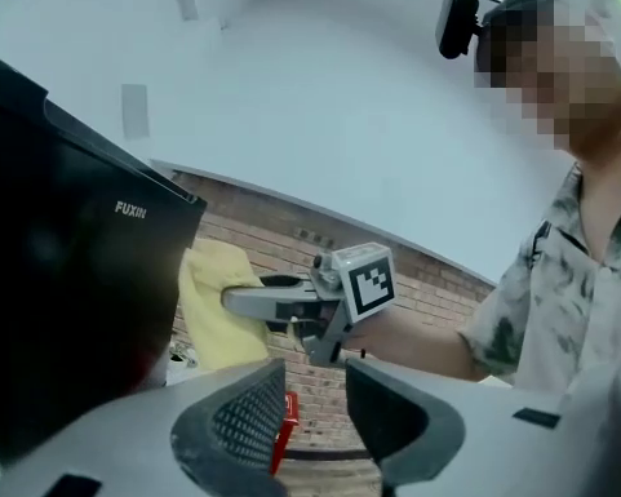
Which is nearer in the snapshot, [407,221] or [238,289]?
[238,289]

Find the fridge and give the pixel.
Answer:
(47, 265)

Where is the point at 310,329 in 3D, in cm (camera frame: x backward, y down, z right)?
(-21.5, 9.5, 0.0)

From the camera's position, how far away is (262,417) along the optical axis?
0.249 ft

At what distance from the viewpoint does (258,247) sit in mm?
891

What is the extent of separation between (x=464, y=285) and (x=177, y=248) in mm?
1495

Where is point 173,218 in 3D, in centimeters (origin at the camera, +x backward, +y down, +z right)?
(-29.1, -5.2, -23.0)

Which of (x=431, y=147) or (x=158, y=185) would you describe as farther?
(x=431, y=147)

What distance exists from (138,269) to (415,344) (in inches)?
16.26

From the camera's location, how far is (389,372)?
0.079m

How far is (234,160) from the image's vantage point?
0.734 metres

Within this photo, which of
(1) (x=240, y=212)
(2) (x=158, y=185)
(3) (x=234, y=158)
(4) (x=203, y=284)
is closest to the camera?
(4) (x=203, y=284)

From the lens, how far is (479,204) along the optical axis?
979 millimetres

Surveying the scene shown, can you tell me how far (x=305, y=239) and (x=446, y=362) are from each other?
2.509ft

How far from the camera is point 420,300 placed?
1.010 metres

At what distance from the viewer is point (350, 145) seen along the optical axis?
0.827 m

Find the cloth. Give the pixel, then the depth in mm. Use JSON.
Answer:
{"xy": [217, 310], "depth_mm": 185}

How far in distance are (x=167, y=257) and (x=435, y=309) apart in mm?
1301

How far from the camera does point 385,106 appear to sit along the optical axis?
0.879 meters
